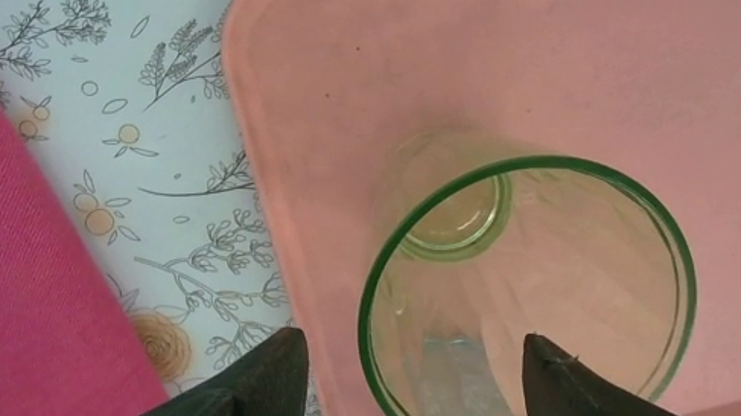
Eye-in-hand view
**For the shortest reach from an image edge to the magenta cloth at column 40, row 366, should the arm enter from the left or right edge?
(1) left
(2) right**
1

**Is there more horizontal room between the salmon-pink rectangular tray at column 699, row 46 and the left edge of the photo than between it and the right edge?
(1) no
(2) yes**
2

